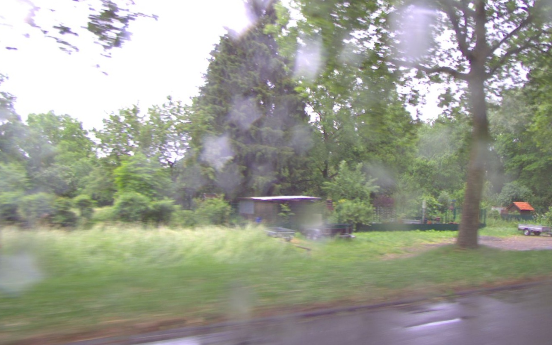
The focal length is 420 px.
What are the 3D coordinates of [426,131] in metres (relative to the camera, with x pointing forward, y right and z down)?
(77.87, 28.34, -7.41)

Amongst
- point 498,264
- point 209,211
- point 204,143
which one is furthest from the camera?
point 204,143

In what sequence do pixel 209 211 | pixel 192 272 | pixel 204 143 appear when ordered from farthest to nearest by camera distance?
pixel 204 143, pixel 209 211, pixel 192 272

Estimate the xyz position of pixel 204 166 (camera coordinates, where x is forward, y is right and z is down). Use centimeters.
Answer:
(3424, -567, -42)

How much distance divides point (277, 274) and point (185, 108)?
29524mm

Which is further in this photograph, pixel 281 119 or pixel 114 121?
pixel 281 119

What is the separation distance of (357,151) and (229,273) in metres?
37.5

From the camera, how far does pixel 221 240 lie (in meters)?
17.5

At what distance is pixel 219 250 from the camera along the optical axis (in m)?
15.6

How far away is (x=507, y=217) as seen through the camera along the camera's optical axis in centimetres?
4079

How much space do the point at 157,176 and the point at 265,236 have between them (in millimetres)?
13577

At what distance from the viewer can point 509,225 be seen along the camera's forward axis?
3366 cm

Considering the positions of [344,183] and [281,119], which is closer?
[344,183]

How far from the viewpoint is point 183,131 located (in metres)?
37.1

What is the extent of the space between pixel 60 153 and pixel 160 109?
22.8m

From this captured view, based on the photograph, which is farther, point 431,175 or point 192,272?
point 431,175

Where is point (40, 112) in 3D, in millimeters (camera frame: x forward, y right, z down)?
(61312, -32326, -7866)

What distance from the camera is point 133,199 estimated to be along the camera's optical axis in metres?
24.4

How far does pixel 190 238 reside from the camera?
17.8 m

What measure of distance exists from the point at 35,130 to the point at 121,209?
138ft

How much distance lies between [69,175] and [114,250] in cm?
3792

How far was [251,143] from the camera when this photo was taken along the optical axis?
36.8 meters

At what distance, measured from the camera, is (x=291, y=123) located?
38.8m
